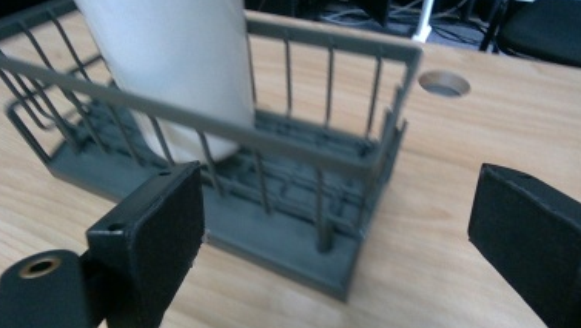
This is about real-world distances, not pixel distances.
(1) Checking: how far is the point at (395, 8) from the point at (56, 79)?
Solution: Approximately 195.7 cm.
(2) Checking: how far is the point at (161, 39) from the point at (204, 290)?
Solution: Approximately 13.1 cm.
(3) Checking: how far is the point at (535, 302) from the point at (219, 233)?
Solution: Approximately 16.0 cm.
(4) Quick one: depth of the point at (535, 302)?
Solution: Approximately 6.9 cm.
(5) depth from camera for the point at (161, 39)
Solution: Approximately 13.5 cm.
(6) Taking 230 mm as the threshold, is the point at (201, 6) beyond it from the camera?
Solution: No.
